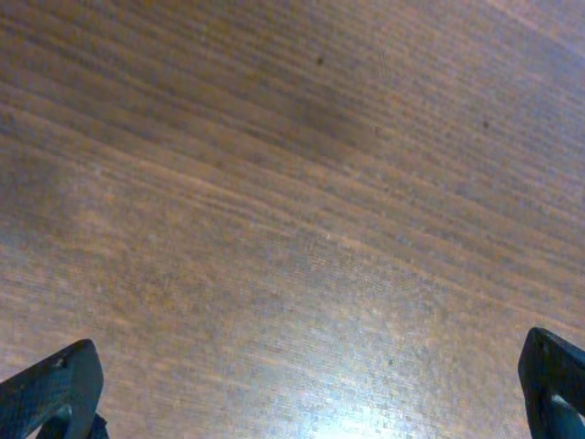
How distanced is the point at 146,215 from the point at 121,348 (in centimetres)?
4.5

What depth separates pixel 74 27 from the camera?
4.80 inches

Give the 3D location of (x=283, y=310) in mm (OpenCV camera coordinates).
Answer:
(-3, 32, 142)

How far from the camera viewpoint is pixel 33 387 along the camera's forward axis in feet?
0.23

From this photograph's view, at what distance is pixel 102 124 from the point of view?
126mm

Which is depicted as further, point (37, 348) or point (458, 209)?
point (458, 209)

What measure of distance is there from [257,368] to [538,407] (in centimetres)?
9.0

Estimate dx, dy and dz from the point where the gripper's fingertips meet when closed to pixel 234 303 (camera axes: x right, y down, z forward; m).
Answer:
(-0.021, -0.005, 0.043)

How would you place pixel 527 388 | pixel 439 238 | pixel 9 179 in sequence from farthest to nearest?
pixel 439 238 > pixel 9 179 > pixel 527 388

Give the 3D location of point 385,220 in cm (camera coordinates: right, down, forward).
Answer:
(3.5, 0.0, 14.6)

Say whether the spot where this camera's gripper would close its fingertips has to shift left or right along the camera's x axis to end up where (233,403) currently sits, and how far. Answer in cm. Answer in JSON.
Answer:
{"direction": "left", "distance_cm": 2.2}

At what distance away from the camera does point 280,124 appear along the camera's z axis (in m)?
0.14

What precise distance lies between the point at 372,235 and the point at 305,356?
51mm

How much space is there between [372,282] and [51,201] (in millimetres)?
111

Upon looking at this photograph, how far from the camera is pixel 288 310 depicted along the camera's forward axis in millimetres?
142

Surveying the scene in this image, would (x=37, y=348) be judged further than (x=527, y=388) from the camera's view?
Yes

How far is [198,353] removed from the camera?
0.14 metres

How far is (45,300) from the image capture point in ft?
0.42

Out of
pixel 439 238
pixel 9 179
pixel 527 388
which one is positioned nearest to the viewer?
pixel 527 388

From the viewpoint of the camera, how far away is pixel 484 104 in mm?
149

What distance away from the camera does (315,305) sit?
0.472 ft

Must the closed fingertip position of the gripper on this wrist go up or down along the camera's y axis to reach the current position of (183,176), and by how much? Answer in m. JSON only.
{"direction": "up", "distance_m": 0.048}

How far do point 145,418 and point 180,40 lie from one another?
5.02 inches

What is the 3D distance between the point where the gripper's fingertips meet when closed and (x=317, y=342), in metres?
0.05

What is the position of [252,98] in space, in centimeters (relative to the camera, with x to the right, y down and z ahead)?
(-1.3, -4.1, 13.3)

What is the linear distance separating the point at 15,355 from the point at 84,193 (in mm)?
57

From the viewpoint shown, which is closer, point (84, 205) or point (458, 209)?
point (84, 205)
